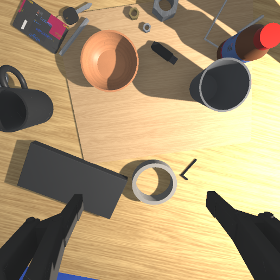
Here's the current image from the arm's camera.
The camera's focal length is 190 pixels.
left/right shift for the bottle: right by 15.9 centimeters
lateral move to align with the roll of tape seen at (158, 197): right by 5.1 centimeters
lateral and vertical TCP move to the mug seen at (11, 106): left by 22.3 centimeters, up by 6.6 centimeters
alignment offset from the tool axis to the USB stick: right by 5.0 centimeters, up by 15.9 centimeters
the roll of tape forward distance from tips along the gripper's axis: 23.5 centimeters
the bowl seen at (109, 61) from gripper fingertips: 27.9 centimeters
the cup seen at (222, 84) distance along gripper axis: 22.0 centimeters
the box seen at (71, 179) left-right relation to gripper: left
